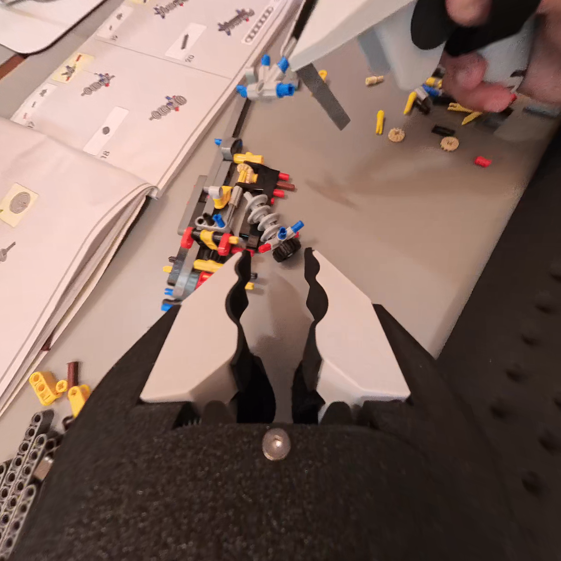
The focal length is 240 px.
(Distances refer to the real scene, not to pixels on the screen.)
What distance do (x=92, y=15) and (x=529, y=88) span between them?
447mm

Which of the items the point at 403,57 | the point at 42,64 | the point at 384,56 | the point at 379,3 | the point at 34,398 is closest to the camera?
the point at 379,3

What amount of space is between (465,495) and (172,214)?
216 millimetres

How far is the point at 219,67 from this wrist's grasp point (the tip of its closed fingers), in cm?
21.9

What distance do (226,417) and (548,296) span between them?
7.22 inches

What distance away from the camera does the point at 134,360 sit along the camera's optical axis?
0.235ft

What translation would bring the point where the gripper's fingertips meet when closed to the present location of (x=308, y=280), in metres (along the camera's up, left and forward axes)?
(-0.014, -0.015, -0.026)

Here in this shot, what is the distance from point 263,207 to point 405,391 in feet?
0.443

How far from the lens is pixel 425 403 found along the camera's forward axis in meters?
0.061

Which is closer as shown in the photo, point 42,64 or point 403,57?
point 403,57

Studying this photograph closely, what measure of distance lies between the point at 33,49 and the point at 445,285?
48.1cm

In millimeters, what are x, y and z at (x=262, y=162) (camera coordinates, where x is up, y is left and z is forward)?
(95, 15, 191)

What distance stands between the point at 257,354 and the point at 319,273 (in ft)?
0.251

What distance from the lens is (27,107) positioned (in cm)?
23.4

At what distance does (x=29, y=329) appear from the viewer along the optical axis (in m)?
0.164

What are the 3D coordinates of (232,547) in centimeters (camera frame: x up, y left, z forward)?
(-4.3, 0.8, 3.8)

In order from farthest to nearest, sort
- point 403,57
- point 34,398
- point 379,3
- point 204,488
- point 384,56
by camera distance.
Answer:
point 34,398 > point 384,56 > point 403,57 > point 379,3 > point 204,488

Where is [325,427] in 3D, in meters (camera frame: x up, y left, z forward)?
(-0.033, -0.010, 0.052)

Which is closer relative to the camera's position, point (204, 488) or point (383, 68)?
point (204, 488)

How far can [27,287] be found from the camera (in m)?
0.172

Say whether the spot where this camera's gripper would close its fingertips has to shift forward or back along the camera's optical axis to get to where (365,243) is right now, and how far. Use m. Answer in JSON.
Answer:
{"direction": "forward", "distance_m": 0.021}

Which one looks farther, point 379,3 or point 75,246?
point 75,246

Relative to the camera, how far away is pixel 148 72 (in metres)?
0.237

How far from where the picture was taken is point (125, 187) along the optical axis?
0.183 metres

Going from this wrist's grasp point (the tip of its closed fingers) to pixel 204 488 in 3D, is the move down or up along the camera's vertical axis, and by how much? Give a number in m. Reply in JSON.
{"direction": "down", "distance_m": 0.053}

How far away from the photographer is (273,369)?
0.154 m

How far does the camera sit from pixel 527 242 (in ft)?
0.479
